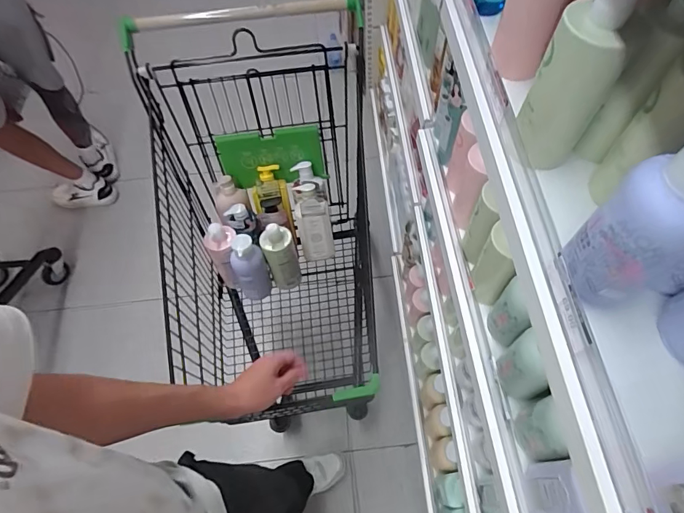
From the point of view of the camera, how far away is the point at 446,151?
0.845 metres

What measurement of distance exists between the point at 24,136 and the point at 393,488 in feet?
5.568

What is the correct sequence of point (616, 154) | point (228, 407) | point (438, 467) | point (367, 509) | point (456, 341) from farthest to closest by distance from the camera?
point (367, 509) > point (438, 467) > point (456, 341) > point (228, 407) > point (616, 154)

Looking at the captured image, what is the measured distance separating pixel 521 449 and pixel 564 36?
0.565 m

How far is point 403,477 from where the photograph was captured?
127.0 cm

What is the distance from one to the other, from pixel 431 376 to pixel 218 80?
906 mm

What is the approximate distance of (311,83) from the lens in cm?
97.8

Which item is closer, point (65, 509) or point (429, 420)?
point (65, 509)

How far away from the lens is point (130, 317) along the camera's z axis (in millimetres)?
1618

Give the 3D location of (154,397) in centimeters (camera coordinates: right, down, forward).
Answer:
(-21.3, 16.1, 49.6)

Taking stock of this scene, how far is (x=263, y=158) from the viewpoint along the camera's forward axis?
3.534 ft

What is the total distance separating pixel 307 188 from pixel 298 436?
2.619 ft

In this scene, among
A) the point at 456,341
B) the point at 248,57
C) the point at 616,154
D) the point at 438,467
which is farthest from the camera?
the point at 438,467

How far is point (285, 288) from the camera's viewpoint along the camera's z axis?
1.124m

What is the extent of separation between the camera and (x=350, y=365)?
1.018 metres

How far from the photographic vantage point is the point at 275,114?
101.0cm

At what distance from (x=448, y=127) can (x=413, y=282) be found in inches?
20.51

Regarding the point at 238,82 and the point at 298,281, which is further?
the point at 298,281

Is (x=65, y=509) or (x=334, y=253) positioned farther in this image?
(x=334, y=253)

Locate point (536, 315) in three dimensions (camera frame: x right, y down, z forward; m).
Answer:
(0.273, 0.083, 0.575)

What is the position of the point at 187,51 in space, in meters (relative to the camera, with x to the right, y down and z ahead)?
(-0.343, -0.460, 0.970)

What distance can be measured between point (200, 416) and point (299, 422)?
0.819m

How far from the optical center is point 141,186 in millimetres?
1868
